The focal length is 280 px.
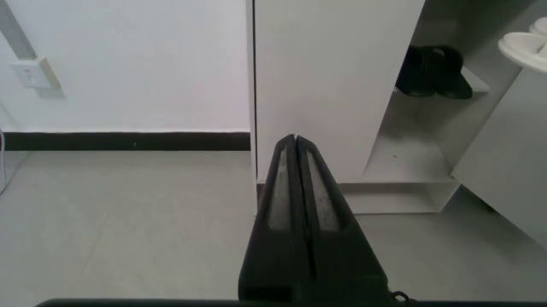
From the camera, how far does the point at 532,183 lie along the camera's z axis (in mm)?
508

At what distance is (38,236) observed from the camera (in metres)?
0.671

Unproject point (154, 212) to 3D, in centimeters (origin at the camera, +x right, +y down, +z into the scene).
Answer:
(-30.2, 14.7, 72.0)

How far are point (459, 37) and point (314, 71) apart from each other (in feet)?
1.477

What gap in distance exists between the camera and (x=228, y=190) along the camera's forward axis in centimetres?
77.4

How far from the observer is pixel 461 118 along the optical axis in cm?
64.1

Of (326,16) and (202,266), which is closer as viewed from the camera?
(326,16)

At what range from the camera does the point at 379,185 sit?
2.451 feet

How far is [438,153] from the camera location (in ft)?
2.327

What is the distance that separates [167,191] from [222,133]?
0.226 metres

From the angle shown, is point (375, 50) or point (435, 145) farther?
point (435, 145)

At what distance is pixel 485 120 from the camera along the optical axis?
0.574m

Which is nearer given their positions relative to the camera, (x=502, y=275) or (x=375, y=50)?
(x=375, y=50)

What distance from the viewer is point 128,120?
0.808m

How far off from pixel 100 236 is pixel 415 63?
2.676 ft

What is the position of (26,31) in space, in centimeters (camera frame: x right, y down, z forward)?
(-55.9, -28.4, 64.0)

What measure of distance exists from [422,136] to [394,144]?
0.093 meters

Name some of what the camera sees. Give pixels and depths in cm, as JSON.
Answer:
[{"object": "glossy grey floor", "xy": [128, 222], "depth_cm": 69.9}]
